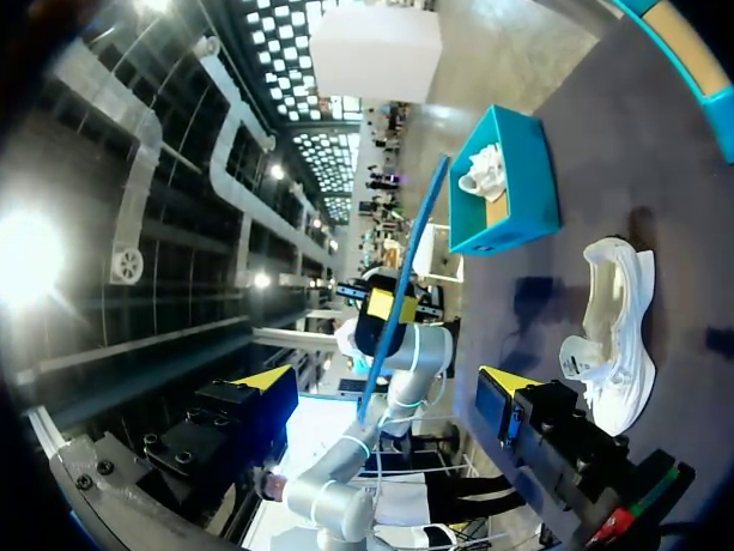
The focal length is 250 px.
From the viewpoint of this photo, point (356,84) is 4.75 m away.
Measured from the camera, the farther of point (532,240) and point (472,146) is point (472,146).
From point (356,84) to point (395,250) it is 4.19 m.
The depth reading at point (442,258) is 3.81 m.
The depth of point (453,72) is 3.03 m.
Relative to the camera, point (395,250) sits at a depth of 4.59 m.
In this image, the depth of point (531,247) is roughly 0.52 m.
